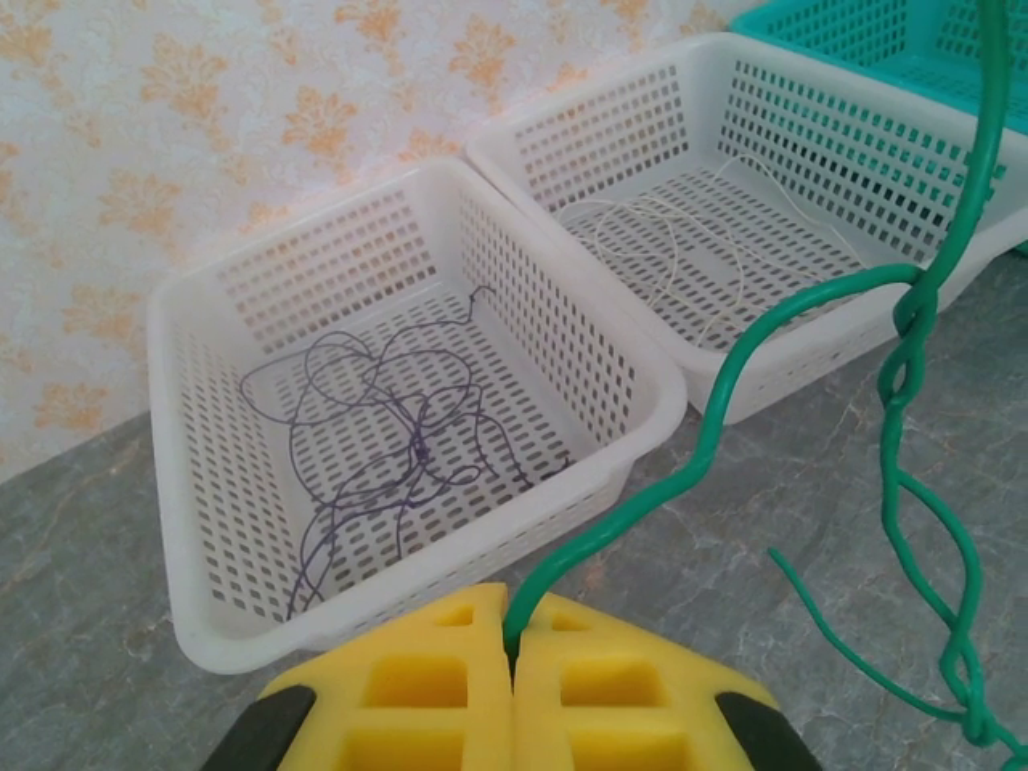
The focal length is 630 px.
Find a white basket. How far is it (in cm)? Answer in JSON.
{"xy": [583, 392], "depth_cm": 39.7}
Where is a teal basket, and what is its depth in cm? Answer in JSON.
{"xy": [911, 44], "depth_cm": 64.3}
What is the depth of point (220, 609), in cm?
29.6
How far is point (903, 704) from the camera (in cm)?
28.9
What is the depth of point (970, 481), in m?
0.350
